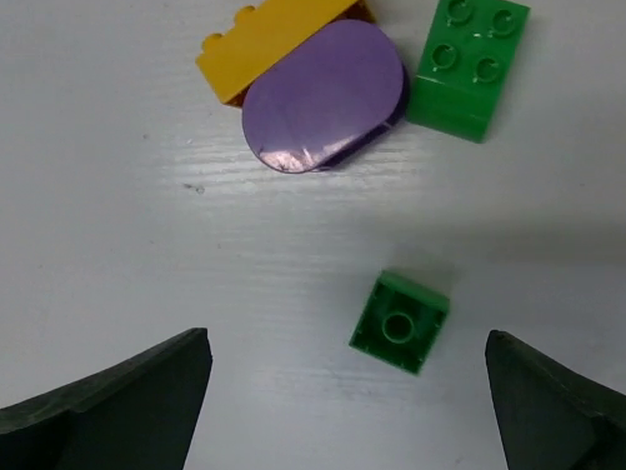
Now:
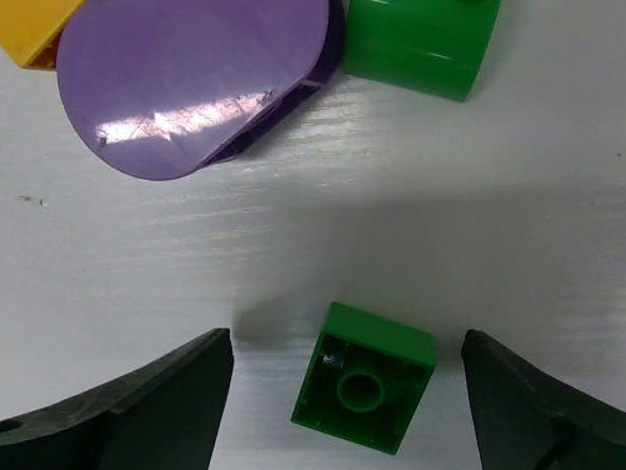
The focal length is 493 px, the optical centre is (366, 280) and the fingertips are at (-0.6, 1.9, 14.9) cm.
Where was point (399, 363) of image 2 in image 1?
[425, 307]
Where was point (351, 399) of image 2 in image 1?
[391, 333]
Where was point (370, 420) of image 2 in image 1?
[403, 349]
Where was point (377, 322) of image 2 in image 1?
[413, 284]
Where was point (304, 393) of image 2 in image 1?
[360, 325]
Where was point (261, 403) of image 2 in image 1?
[327, 333]
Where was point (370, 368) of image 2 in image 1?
[406, 311]
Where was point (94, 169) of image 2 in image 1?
[236, 170]
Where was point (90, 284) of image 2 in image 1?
[221, 249]
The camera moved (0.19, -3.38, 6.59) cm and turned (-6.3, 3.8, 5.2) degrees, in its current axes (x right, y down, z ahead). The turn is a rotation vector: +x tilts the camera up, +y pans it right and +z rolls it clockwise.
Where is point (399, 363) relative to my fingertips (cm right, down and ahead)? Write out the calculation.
Match in image 1: (425, 307)
Lens distortion: small
With the camera's turn undone = (425, 307) rotated by (6.3, -3.8, -5.2) degrees = (392, 249)
Parallax in y = 249 - 363 = -114 px
Pixels from centre = 249 - 280 = -31 px
Depth = (focal length · move down - pixels from centre · move ahead) / parallax = (493 · (-3.38) - (-31) · 6.59) / (-114) = (-1666.34 - (-204.29)) / (-114) = -1462.05 / (-114) = 12.8 cm
Right of the camera = (x - centre x) · depth / focal length = (399 - 366) · 12.8 / 493 = 0.9 cm
Down from the camera = (y - centre y) · depth / focal length = (363 - 280) · 12.8 / 493 = 2.2 cm
From the fingertips = (right, down, depth) - fingertips = (0.9, 2.2, 12.8) - (-0.6, 1.9, 14.9) = (1.5, 0.3, -2.1) cm
Between the fingers? maybe
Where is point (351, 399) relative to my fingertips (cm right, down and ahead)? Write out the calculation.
Match in image 1: (391, 333)
Lens distortion: small
With the camera's turn undone = (391, 333) rotated by (6.3, -3.8, -5.2) degrees = (360, 278)
Parallax in y = 278 - 399 = -121 px
Pixels from centre = 278 - 280 = -2 px
Depth = (focal length · move down - pixels from centre · move ahead) / parallax = (493 · (-3.38) - (-2) · 6.59) / (-121) = (-1666.34 - (-13.18)) / (-121) = -1653.16 / (-121) = 13.7 cm
Right of the camera = (x - centre x) · depth / focal length = (351 - 366) · 13.7 / 493 = -0.4 cm
Down from the camera = (y - centre y) · depth / focal length = (399 - 280) · 13.7 / 493 = 3.3 cm
From the fingertips = (right, down, depth) - fingertips = (-0.4, 3.3, 13.7) - (-0.6, 1.9, 14.9) = (0.2, 1.4, -1.2) cm
Between the fingers? yes
